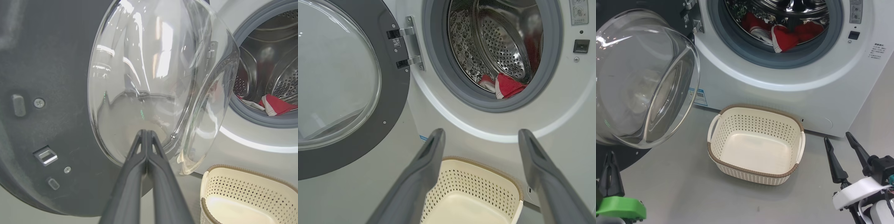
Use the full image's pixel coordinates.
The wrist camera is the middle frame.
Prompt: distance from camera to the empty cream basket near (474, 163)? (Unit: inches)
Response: 20.2 inches

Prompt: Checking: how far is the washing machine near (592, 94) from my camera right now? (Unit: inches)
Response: 10.5 inches

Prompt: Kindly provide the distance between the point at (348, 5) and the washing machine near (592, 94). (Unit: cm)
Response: 44.9 centimetres

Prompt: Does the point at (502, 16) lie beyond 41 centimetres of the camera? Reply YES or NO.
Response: YES

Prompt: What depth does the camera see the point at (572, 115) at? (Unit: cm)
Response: 30.1 centimetres

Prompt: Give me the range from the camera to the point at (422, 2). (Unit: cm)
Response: 41.7 centimetres

